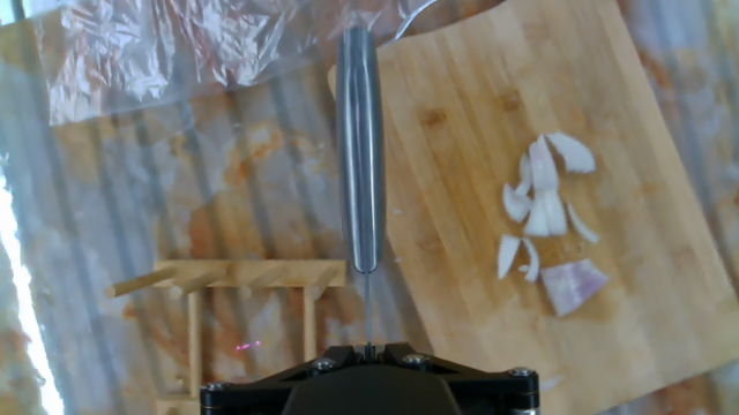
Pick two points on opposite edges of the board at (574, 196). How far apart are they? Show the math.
Actual size ≈ 23.5 cm
Endpoints: (400, 266), (677, 155)
Size in pixels = √((677 - 400)² + (266 - 155)²) = 298 px
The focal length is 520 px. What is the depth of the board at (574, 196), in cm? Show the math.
Depth = focal length · actual size / size in pixels = 520 · 23.5 / 298 = 41.0 cm
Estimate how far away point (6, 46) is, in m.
0.449
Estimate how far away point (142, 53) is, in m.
0.442
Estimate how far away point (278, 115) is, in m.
0.442
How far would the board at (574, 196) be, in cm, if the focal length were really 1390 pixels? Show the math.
Depth = focal length · actual size / size in pixels = 1390 · 23.5 / 298 = 109.6 cm
